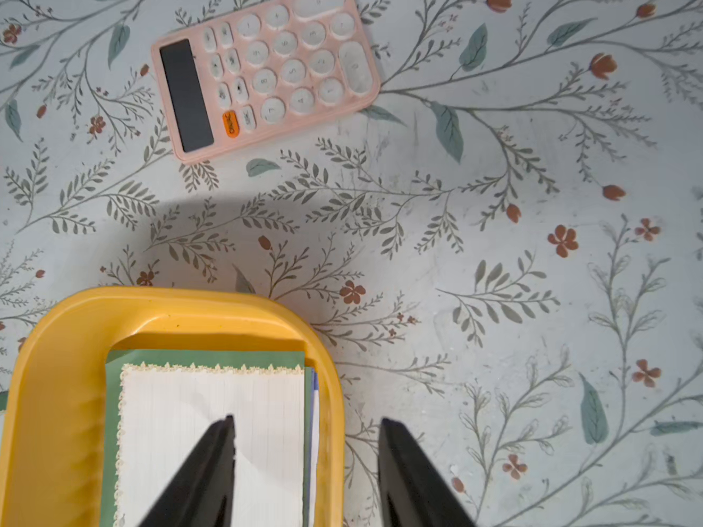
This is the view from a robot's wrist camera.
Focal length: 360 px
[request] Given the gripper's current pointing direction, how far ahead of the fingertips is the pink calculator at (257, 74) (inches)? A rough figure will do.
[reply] 8 in
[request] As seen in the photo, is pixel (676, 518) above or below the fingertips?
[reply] below
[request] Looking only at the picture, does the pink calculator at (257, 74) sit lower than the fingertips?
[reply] no
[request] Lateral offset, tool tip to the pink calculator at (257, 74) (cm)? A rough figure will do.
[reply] 4 cm left
